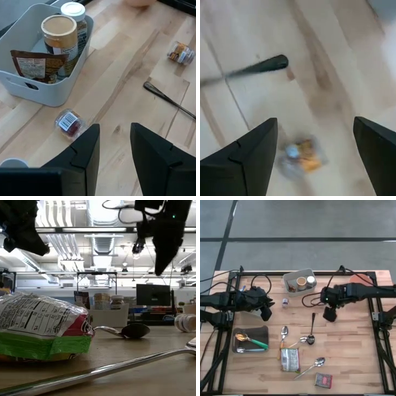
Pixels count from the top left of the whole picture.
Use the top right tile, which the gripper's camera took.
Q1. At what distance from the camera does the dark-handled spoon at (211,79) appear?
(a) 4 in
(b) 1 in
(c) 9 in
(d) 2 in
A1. c

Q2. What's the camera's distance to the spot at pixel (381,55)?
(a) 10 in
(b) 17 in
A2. a

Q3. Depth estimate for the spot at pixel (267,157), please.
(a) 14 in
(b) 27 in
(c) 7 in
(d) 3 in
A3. d

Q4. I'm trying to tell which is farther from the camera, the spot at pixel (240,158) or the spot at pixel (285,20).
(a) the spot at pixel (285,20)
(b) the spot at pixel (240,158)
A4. a

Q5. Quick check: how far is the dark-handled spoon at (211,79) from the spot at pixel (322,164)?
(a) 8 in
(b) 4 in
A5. a

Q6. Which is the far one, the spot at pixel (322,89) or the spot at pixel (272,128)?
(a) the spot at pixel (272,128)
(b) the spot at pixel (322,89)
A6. b

